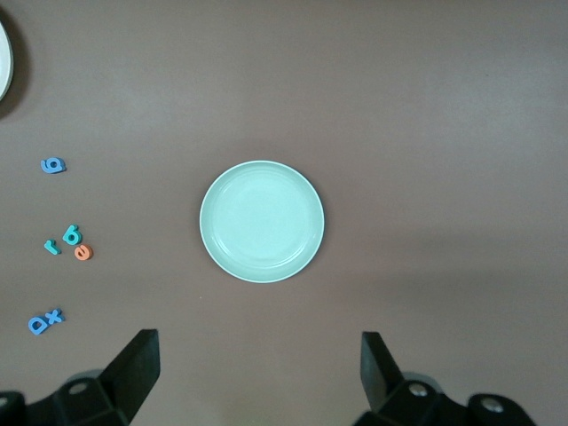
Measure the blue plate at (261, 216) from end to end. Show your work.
Real size ≈ 19.8 cm
Opposite edges: (200, 221), (323, 221)
Apparent size = 323 - 200 = 123 px
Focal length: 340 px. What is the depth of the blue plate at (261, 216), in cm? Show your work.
Distance from the camera = focal length · real size / apparent size = 340 · 19.8 / 123 = 54.7 cm
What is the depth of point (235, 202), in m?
0.564
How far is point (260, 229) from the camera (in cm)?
57.1
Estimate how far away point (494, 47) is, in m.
0.519
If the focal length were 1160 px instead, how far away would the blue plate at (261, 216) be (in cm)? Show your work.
Distance from the camera = focal length · real size / apparent size = 1160 · 19.8 / 123 = 186.7 cm
